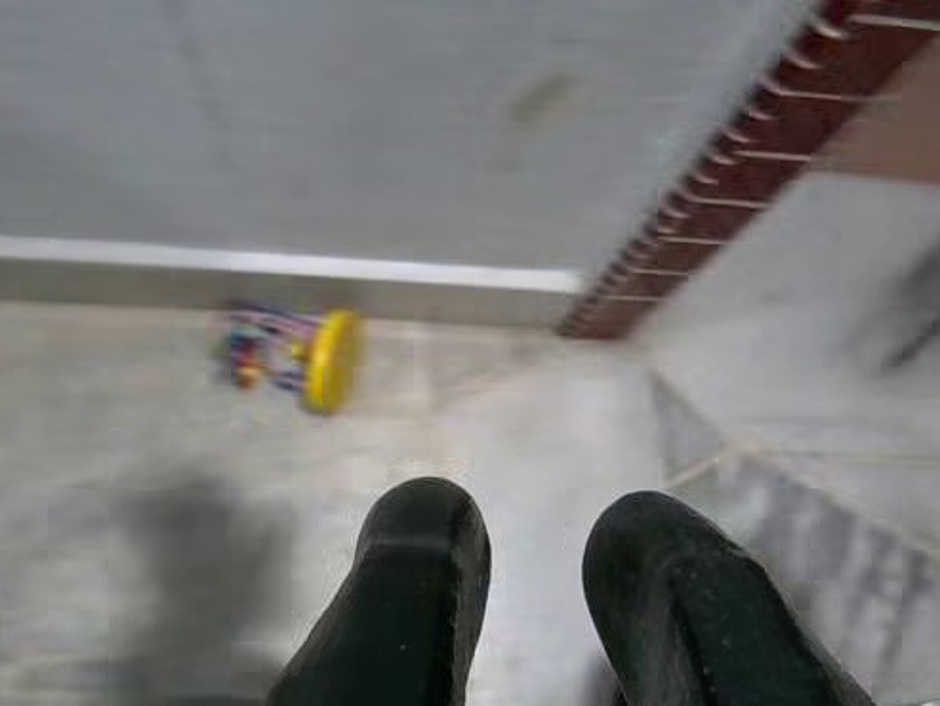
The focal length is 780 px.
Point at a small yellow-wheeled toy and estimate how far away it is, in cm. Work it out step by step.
Pixel: (290, 353)
Endpoints: (227, 336), (355, 366)
Apparent size = sqrt((355 - 227)^2 + (366 - 336)^2) = 131 px
True size: about 11.2 cm
Depth = focal length * true size / apparent size = 780 * 11.2 / 131 = 66.7 cm
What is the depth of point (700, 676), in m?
0.065
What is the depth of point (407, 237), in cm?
57.8
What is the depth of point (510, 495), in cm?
69.9
